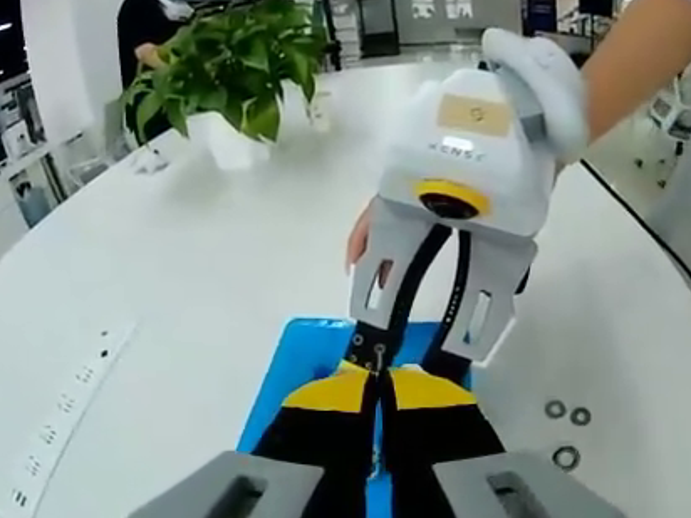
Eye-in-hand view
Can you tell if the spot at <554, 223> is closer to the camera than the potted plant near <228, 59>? yes
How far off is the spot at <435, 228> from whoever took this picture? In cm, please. about 17.0 cm
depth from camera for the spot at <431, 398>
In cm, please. about 9.6 cm
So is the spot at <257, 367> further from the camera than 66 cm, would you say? no
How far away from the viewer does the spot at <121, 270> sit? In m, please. about 0.420 m
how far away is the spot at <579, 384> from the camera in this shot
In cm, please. about 20.6 cm
